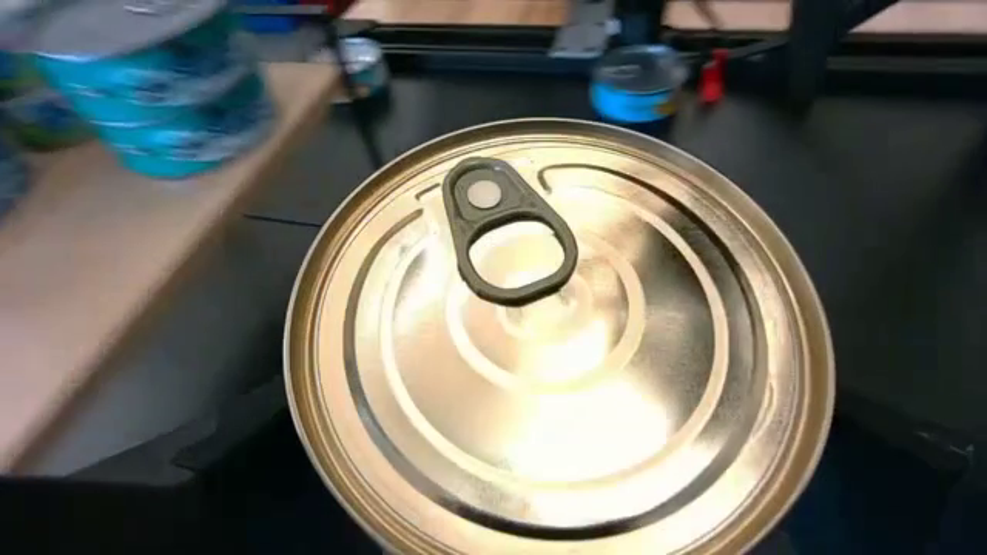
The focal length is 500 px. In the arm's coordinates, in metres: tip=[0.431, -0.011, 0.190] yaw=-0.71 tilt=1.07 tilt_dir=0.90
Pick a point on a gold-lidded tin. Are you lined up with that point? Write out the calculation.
Gold-lidded tin: pixel (559, 333)
Where the gripper would land if lowered straight down: (544, 369)
Gap right in the image ≈ 0.002 m
Gap up in the image ≈ -0.013 m, ignoring height (the point only appears above the landing spot because of the viewpoint)
Image right, in the arm's axes = (cos(yaw), sin(yaw)) = (cos(-0.71), sin(-0.71)) = (0.758, -0.652)
Image up, in the arm's axes = (-sin(yaw), cos(yaw)) = (0.652, 0.758)
Move = gap right × image right + gap up × image up = 0.002 × (0.758, -0.652) + (-0.013) × (0.652, 0.758) = (-0.007, -0.011) m
Target = tip + move = (0.431, -0.011) + (-0.007, -0.011) = (0.424, -0.022) m
Length of the move = √((-0.007)² + (-0.011)²) = 0.013 m
Lined up (within 0.02 m)? 0.013 < 0.02, so yes
